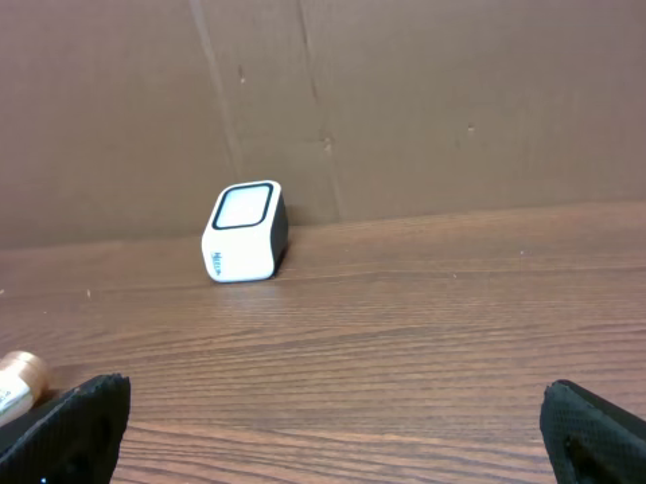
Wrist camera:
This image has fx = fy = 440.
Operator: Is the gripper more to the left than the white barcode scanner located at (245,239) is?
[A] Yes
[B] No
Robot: B
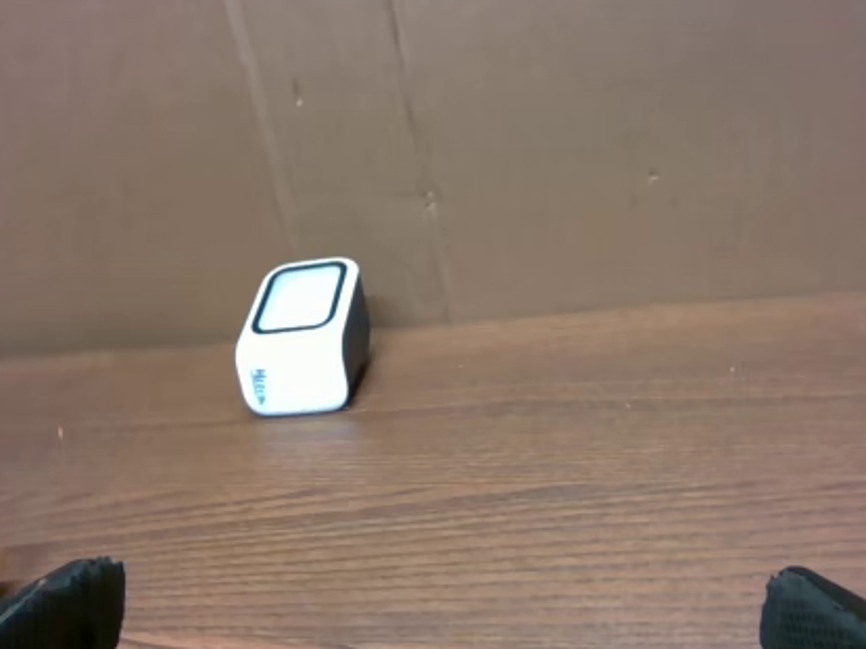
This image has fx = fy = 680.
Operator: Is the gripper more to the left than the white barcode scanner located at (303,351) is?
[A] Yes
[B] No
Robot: B
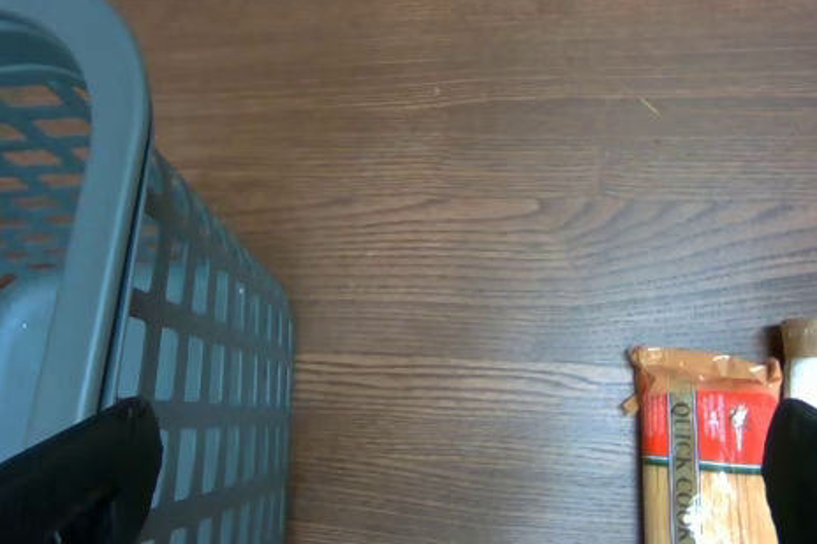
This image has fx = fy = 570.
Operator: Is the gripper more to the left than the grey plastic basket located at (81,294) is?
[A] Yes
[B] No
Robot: B
